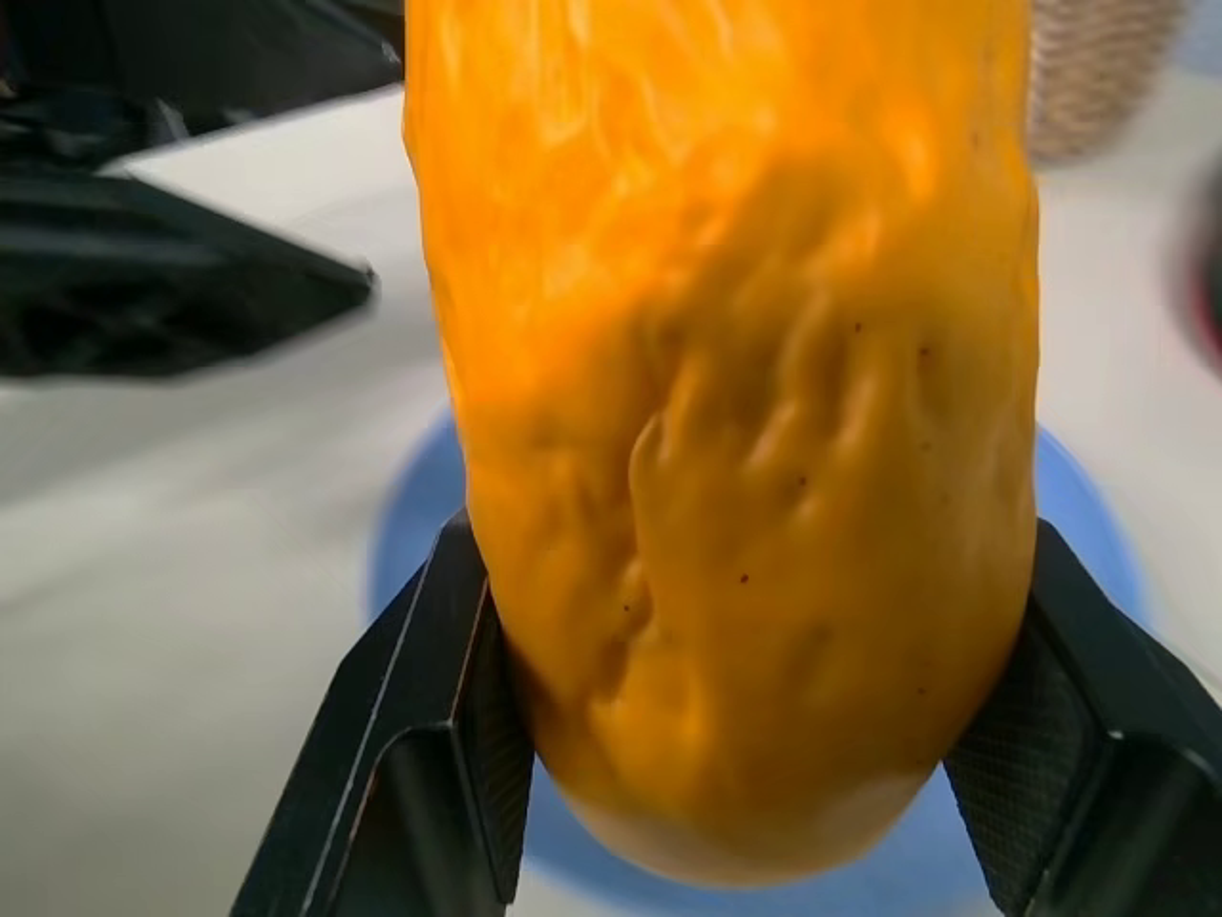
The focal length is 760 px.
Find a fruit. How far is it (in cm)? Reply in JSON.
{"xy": [732, 228], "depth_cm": 5.2}
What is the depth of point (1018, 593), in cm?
6.2
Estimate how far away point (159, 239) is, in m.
0.09
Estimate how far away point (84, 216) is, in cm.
8.3
